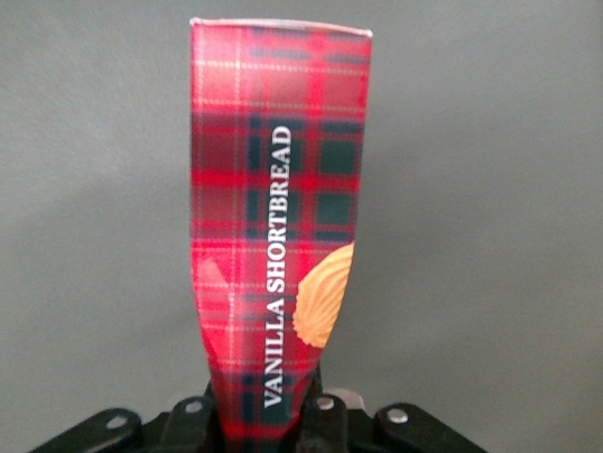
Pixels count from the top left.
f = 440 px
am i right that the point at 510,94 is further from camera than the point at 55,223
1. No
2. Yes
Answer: 2
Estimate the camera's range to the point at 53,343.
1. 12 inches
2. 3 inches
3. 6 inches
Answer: 1
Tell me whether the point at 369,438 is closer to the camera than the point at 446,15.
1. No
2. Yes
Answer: 2
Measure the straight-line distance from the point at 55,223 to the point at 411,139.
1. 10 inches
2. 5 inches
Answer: 1
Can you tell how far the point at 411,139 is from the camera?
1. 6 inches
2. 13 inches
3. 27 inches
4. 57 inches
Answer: 2
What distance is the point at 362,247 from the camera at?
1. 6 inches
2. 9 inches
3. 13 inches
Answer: 3
